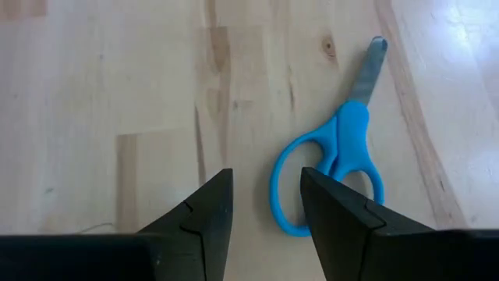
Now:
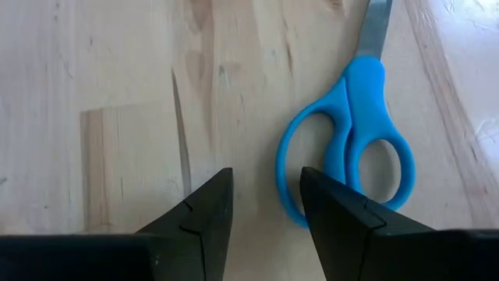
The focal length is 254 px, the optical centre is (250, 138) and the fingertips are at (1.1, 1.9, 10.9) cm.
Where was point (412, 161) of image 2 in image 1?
[382, 191]
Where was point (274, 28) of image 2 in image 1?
[280, 73]
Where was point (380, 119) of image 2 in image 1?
[361, 153]
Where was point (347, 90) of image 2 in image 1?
[337, 126]
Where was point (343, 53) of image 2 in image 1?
[337, 96]
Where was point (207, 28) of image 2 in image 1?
[225, 71]
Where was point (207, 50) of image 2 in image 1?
[224, 89]
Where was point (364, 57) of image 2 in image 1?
[354, 101]
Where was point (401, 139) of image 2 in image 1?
[376, 172]
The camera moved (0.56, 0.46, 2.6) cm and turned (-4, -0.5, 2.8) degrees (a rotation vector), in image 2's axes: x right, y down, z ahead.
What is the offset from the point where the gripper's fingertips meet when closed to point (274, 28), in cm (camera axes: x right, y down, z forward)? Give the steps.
In image 1: (280, 73)
Lens distortion: small
Without the rotation = (280, 73) rotated by (4, 0.5, -2.8) degrees = (279, 52)
Shift in y = 52 − 28 = 24 px
Pixels from centre = 52 − 138 = -86 px
Depth = (focal length × move down − pixels from centre × move ahead) ÷ shift = (254 × 0.46 − (-86) × 2.6) ÷ 24 = (116.84 − (-223.6)) ÷ 24 = 340.44 ÷ 24 = 14.2 cm
Right of the camera = (x − centre x) × depth ÷ focal length = (274 − 250) × 14.2 ÷ 254 = 1.3 cm
Down from the camera = (y − centre y) × depth ÷ focal length = (28 − 138) × 14.2 ÷ 254 = -6.1 cm
Offset = (right, down, depth) − fingertips = (1.3, -6.1, 14.2) − (1.1, 1.9, 10.9) = (0.2, -8.0, 3.3) cm
Is that point where the fingertips would close? no
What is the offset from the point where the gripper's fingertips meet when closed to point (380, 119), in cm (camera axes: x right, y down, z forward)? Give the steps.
In image 1: (361, 153)
Lens distortion: small, but the shift is too small to rely on once the turn is undone
Depth by eye ≈ 11.6 cm
Right of the camera = (x − centre x) × depth ÷ focal length = (380 − 250) × 11.6 ÷ 254 = 5.9 cm
Down from the camera = (y − centre y) × depth ÷ focal length = (119 − 138) × 11.6 ÷ 254 = -0.9 cm
Offset = (right, down, depth) − fingertips = (5.9, -0.9, 11.6) − (1.1, 1.9, 10.9) = (4.8, -2.8, 0.7) cm
Is that point where the fingertips would close? no
